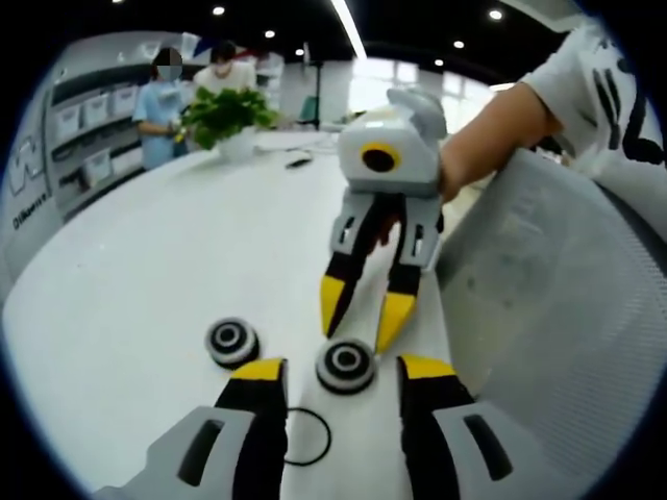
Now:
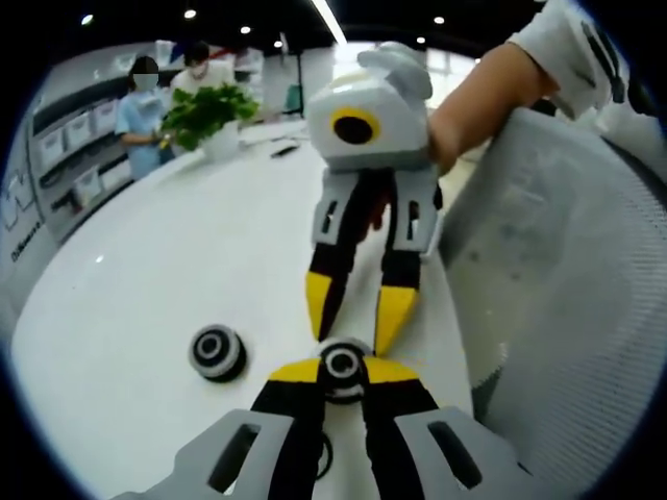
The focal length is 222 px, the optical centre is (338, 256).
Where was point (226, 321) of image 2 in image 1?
[242, 314]
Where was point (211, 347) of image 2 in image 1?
[228, 336]
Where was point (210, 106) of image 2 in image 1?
[231, 109]
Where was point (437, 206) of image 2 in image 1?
[439, 230]
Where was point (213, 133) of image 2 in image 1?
[231, 135]
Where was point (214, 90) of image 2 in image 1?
[236, 93]
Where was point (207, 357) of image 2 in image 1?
[225, 345]
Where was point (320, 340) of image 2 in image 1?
[328, 337]
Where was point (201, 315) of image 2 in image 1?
[212, 306]
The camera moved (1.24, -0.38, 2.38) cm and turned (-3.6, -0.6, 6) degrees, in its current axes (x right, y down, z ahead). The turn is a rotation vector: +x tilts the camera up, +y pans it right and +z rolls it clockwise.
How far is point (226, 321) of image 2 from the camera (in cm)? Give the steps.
In image 1: (242, 314)
Lens distortion: too large to triangulate
Depth ~ 16.6 cm
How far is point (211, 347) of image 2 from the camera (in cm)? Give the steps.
In image 1: (228, 336)
Lens distortion: too large to triangulate
Depth ~ 12.7 cm
